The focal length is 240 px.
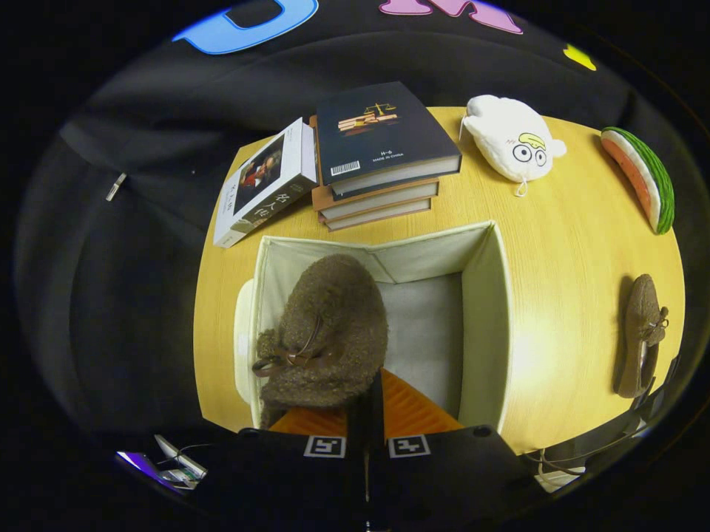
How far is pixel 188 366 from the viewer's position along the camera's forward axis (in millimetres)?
671

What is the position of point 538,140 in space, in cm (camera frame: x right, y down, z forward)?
(27.1, -22.6, 23.9)

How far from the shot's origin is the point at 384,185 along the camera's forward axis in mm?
288

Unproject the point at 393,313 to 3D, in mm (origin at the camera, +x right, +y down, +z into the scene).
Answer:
(52, 75, 325)

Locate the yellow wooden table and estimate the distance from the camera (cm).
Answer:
[569,244], 27.0 cm

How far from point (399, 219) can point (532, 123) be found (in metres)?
0.307

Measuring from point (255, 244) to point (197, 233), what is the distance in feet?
1.995

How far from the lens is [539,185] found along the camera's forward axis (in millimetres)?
312

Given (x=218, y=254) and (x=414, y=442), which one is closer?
(x=414, y=442)

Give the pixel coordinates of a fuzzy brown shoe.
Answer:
(329, 332)

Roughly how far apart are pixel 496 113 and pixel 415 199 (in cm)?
22.7

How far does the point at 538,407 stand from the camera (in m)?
0.215

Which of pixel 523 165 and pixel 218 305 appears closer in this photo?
pixel 523 165

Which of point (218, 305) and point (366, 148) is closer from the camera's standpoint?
point (366, 148)

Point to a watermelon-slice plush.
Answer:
[643,177]

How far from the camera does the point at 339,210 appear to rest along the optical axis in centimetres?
33.3

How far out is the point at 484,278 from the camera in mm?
194

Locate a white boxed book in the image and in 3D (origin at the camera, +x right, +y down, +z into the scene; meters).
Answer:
(266, 181), at (-0.145, -0.159, 0.356)

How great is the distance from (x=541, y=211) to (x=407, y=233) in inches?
9.13

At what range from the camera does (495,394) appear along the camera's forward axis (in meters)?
0.135

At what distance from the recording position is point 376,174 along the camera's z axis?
0.269 metres

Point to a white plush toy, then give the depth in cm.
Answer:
(514, 144), 25.7 cm

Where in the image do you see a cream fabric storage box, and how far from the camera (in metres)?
[483,318], 0.198 metres
